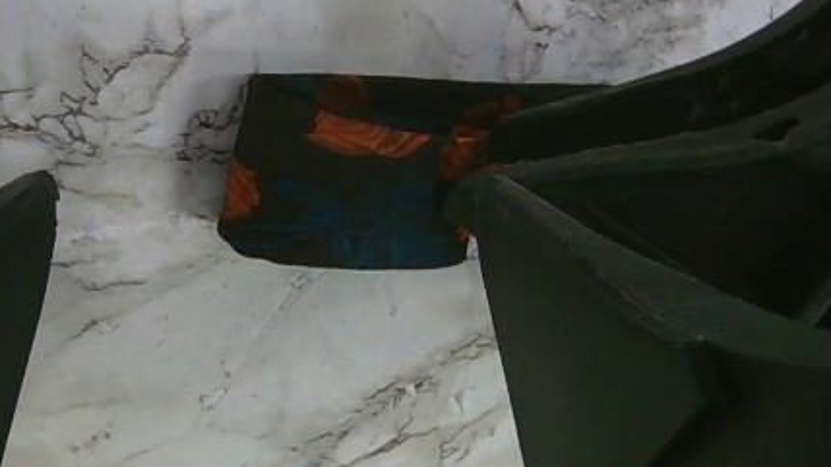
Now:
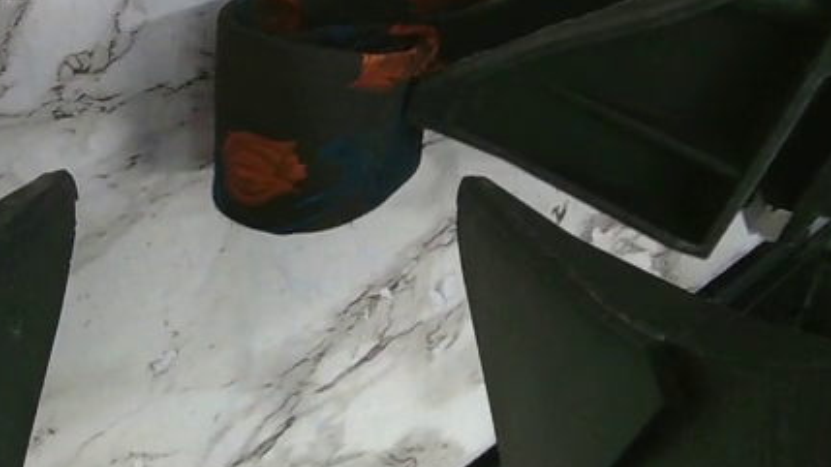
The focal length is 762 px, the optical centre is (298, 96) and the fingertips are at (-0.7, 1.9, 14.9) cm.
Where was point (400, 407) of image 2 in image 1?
out of view
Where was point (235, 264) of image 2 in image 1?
[289, 323]
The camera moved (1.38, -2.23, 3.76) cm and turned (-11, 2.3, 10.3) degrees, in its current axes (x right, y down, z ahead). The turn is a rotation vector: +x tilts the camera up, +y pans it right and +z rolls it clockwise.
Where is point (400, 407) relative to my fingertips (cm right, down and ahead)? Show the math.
In image 1: out of view, so can't triangulate
Depth ≈ 27.6 cm
Right of the camera = (x - centre x) * depth / focal length = (400 - 298) * 27.6 / 762 = 3.7 cm
Down from the camera = (y - centre y) * depth / focal length = (407 - 96) * 27.6 / 762 = 11.3 cm
From the fingertips = (right, down, depth) - fingertips = (3.7, 11.3, 27.6) - (-0.7, 1.9, 14.9) = (4.4, 9.4, 12.7) cm
Would closing now pinch that exact spot? no
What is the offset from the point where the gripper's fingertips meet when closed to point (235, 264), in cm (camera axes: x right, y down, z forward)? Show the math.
In image 1: (289, 323)
Lens distortion: small
Corrected for the turn = (289, 323) rotated by (11, -2.3, -10.3) degrees = (286, 172)
Disparity in y = 172 - 264 = -92 px
Pixels from centre = 172 - 96 = 76 px
Depth = (focal length * move down - pixels from centre * move ahead) / disparity = (762 * (-2.23) - 76 * 3.76) / (-92) = (-1699.26 - 285.76) / (-92) = -1985.02 / (-92) = 21.6 cm
Right of the camera = (x - centre x) * depth / focal length = (235 - 298) * 21.6 / 762 = -1.8 cm
Down from the camera = (y - centre y) * depth / focal length = (264 - 96) * 21.6 / 762 = 4.8 cm
From the fingertips = (right, down, depth) - fingertips = (-1.8, 4.8, 21.6) - (-0.7, 1.9, 14.9) = (-1.1, 2.9, 6.7) cm
Would closing now pinch that exact spot? no
